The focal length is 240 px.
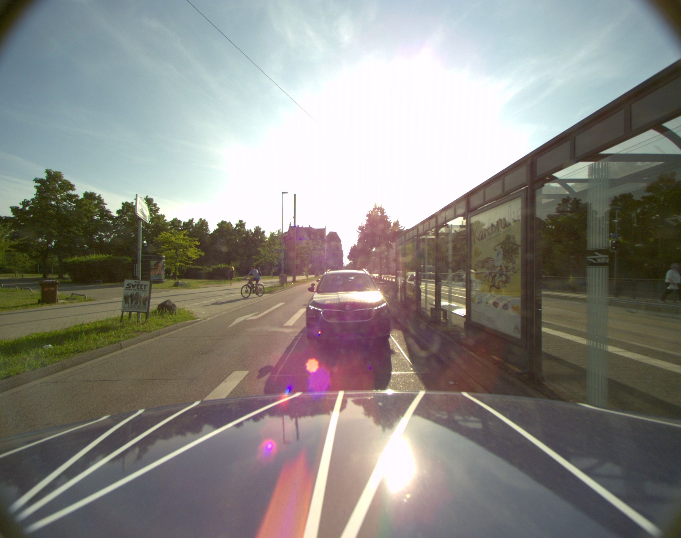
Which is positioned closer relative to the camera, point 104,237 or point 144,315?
point 144,315

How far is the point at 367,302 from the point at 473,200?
2655 millimetres

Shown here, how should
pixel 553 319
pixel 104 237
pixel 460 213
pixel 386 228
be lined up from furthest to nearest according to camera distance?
pixel 104 237
pixel 386 228
pixel 553 319
pixel 460 213

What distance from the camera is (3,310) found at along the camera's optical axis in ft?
27.7

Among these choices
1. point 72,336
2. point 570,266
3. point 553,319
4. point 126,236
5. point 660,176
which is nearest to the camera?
point 660,176

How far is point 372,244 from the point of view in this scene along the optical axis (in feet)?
55.4

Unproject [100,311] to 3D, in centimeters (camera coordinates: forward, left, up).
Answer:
(882, 890, -147)

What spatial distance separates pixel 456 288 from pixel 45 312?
995 inches

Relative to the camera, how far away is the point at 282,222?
2198 cm

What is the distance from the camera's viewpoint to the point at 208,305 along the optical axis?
434 inches

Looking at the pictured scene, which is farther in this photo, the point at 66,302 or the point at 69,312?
the point at 66,302

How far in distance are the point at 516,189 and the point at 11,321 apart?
41.3 ft

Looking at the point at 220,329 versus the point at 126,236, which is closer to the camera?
the point at 220,329

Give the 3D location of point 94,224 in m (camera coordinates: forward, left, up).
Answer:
(33.78, 34.97, 6.64)

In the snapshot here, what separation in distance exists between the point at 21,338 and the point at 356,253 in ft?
100

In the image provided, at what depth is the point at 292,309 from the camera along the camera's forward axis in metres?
10.5

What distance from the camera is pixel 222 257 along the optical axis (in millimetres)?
60539

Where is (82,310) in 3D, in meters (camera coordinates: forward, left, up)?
(8.74, 9.46, -1.43)

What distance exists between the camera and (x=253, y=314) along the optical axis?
9396mm

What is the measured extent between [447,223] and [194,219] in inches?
2334

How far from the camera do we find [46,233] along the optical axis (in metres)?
27.6

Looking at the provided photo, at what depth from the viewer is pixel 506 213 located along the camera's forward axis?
115 inches

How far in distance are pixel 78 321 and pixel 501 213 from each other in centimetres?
1107
